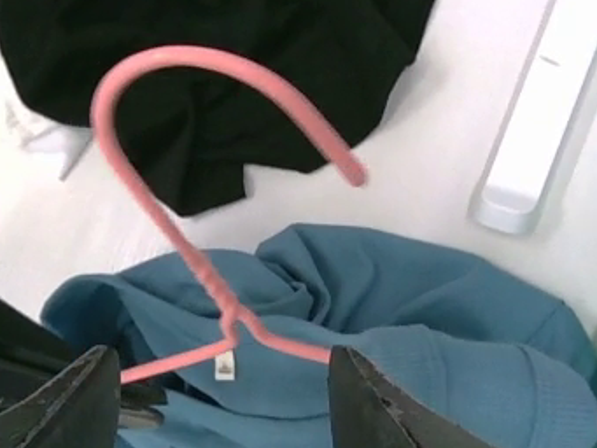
> Is the spot at column 382, row 2 nearer than 80 cm to the camera or not?
Yes
> Find the depth of the spot at column 104, row 321. Give it in centimeters.
Along the camera's viewing axis, the spot at column 104, row 321 is 39.8 cm out.
> Between the spot at column 6, row 14 and the spot at column 174, row 321, which is nearer the lens?
Depth-wise, of the spot at column 174, row 321 and the spot at column 6, row 14, the nearer is the spot at column 174, row 321.
